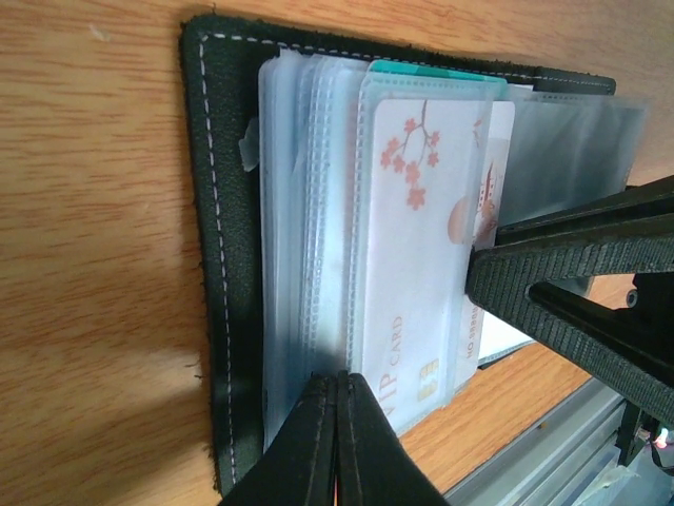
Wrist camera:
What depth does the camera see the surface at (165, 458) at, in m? 0.087 meters.
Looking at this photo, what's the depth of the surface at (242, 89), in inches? 2.9 inches.
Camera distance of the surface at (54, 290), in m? 0.066 meters.
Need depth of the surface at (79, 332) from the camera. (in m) 0.070 meters.
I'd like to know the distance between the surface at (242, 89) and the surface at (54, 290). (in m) 0.046 meters.
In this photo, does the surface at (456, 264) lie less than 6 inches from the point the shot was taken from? Yes.
